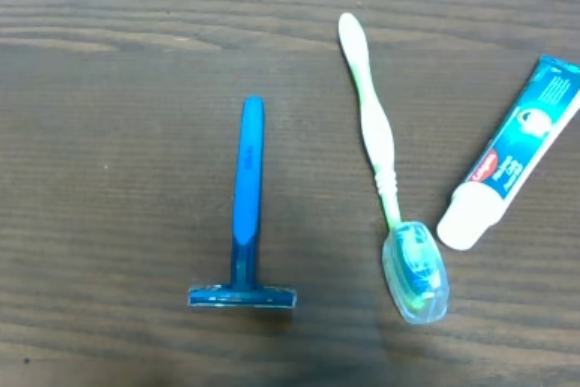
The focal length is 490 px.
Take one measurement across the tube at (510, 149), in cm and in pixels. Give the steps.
Real size ≈ 2.2 cm
Edges: (493, 136), (534, 167)
Size in pixels = √((534 - 493)² + (167 - 136)²) = 51 px
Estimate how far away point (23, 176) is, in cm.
23.4
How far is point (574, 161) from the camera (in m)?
0.234
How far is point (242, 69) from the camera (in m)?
0.268
